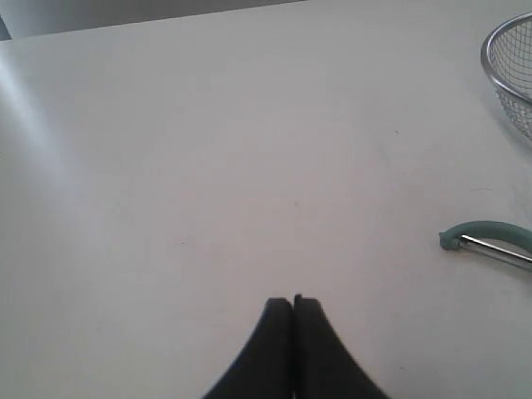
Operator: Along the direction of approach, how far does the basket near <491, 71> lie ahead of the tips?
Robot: Around 250 mm forward.
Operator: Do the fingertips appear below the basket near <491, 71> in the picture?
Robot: Yes.
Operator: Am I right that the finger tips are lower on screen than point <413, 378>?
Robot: No.
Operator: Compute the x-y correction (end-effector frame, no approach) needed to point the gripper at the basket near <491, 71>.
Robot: The move is 146 mm to the right and 44 mm up.
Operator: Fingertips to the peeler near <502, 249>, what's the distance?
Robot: I'd put it at 226 mm.
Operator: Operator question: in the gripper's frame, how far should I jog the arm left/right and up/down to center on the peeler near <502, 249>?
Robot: In the gripper's own frame, pointing the fingers straight at the peeler near <502, 249> calls for a shift of 136 mm to the right and 59 mm down.
